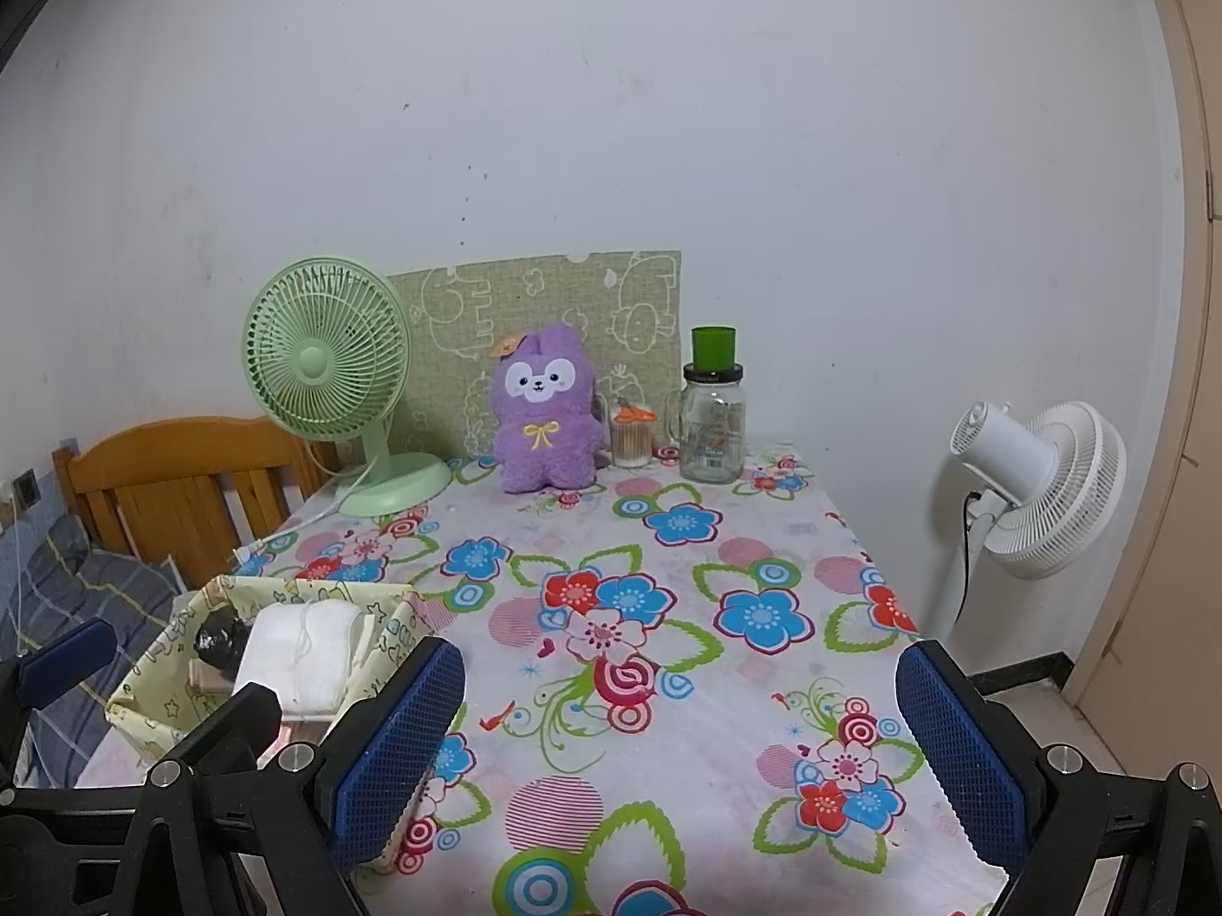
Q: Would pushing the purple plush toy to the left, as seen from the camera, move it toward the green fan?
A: yes
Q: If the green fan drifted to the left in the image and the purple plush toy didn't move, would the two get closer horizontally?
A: no
